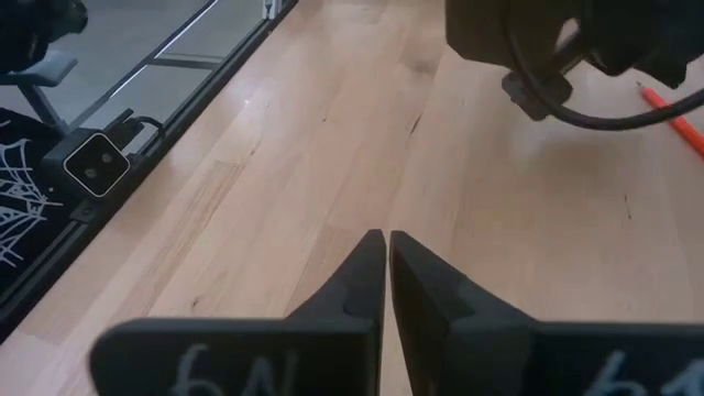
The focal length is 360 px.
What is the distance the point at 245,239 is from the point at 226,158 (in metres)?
0.10

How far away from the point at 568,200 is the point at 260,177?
0.25 metres

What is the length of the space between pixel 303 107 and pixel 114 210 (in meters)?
0.20

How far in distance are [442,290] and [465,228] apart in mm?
197

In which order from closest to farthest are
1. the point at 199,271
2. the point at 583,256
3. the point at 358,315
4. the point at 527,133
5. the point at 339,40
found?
the point at 358,315
the point at 583,256
the point at 199,271
the point at 527,133
the point at 339,40

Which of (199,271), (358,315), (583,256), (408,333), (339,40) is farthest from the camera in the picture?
(339,40)

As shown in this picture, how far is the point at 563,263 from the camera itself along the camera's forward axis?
0.23m

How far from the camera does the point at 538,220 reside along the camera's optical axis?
25.3 centimetres

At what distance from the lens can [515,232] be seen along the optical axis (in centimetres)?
24.9

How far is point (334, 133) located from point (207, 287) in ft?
0.57

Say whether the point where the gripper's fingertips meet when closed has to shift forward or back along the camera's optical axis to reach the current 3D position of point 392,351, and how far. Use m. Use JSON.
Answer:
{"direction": "forward", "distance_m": 0.102}

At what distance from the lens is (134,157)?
0.34 m

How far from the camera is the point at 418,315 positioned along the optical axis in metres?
0.08

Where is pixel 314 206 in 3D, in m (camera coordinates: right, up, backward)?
(-0.031, -0.007, -0.288)

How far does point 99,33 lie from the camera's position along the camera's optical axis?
8.673ft

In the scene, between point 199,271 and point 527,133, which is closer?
point 199,271

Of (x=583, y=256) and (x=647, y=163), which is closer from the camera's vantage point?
(x=583, y=256)

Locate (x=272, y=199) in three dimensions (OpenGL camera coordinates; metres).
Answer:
(-0.066, -0.002, -0.298)

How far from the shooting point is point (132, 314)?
24.7 centimetres

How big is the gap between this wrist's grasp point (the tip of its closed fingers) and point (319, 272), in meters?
0.15

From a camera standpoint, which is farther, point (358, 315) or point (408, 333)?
point (408, 333)

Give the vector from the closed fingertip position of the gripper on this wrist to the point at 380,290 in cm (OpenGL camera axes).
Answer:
(-0.5, 0.0, 3.7)

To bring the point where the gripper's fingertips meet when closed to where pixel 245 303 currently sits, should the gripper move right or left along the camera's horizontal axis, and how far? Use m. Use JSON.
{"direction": "left", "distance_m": 0.083}

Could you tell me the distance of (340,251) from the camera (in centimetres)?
25.8

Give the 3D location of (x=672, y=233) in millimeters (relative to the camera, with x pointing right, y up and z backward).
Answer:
(211, -24, -233)

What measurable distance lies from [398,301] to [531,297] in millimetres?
161

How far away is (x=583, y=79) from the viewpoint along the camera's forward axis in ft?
1.12
